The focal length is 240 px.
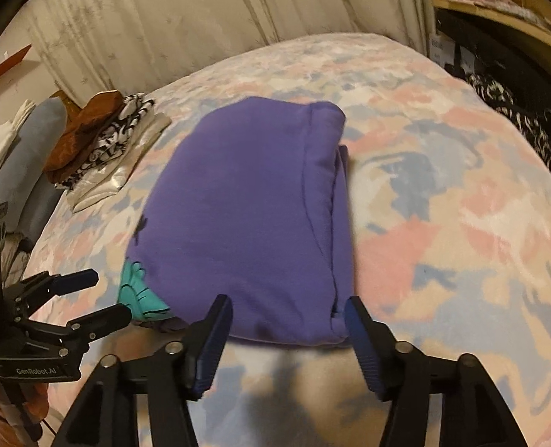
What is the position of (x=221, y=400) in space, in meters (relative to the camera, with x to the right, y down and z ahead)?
(-0.062, 0.196, 0.205)

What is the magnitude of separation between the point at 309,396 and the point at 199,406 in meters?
0.132

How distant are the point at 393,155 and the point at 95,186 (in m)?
0.780

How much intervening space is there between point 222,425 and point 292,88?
747 mm

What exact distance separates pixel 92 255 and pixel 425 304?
1.973 ft

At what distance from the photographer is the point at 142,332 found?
0.887ft

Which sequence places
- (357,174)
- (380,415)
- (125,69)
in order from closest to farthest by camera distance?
(380,415), (357,174), (125,69)

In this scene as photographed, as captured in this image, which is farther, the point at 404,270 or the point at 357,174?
the point at 357,174

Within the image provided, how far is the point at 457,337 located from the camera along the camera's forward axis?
0.180 m

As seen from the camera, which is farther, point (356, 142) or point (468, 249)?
point (356, 142)

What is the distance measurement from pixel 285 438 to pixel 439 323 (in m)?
0.208

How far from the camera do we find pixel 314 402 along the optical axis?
18.7 cm

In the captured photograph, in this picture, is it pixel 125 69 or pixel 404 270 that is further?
pixel 125 69

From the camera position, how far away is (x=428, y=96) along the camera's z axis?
444 millimetres

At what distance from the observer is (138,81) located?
53.29 inches

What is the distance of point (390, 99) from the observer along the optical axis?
0.473 m

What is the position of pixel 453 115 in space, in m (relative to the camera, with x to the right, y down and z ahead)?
(0.387, -0.247, 0.374)

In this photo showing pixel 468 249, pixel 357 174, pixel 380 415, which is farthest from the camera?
pixel 357 174

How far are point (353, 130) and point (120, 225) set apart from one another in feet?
1.685

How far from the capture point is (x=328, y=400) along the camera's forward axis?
0.185 metres

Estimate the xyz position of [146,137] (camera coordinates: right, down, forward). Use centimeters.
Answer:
(-40.2, -27.1, 62.6)

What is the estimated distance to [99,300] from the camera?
0.321 metres

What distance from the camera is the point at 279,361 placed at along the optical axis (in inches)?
8.72
